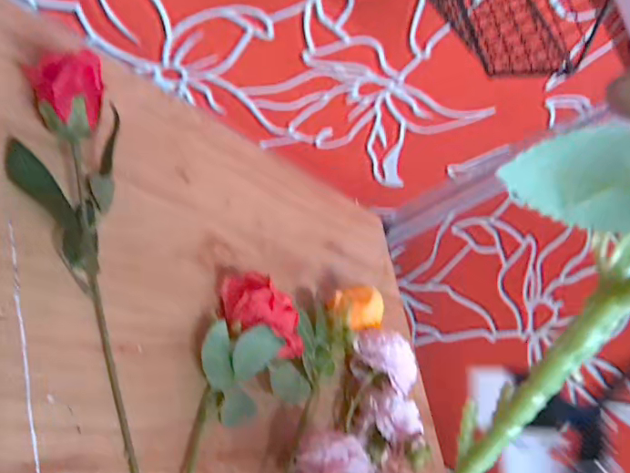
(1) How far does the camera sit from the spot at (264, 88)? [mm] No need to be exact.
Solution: 671 mm
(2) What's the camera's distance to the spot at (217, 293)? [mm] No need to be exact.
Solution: 544 mm
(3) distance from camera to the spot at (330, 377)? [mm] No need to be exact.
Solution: 643 mm
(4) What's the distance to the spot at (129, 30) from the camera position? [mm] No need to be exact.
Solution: 567 mm
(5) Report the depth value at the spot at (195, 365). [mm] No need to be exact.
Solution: 486 mm
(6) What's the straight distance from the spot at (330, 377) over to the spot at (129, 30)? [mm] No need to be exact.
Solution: 379 mm
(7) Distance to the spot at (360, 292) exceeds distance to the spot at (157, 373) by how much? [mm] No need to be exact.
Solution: 221 mm
